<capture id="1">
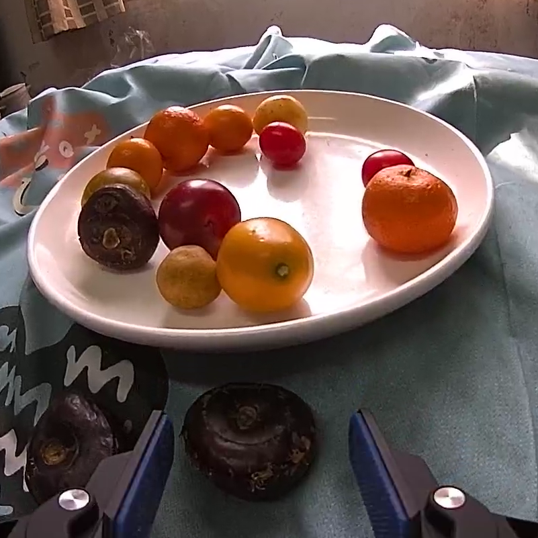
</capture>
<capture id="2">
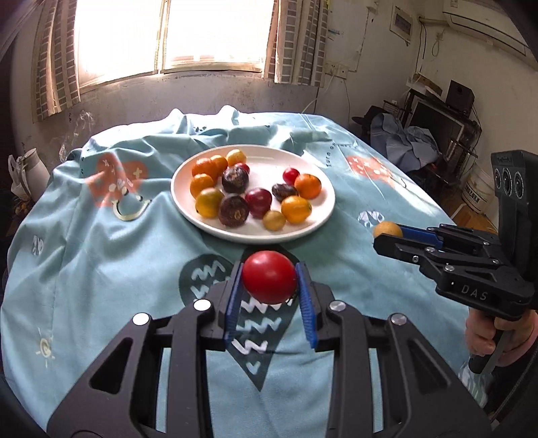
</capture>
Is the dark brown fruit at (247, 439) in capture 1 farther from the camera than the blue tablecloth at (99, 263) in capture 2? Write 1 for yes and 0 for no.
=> 0
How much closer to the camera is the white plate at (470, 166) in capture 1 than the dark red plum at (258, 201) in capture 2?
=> 3.3 in
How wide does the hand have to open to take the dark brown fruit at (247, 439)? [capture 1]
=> about 1.6 in
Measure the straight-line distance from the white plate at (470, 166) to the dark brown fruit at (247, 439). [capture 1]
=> about 7.1 in
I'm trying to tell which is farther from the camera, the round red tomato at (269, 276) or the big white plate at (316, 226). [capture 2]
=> the big white plate
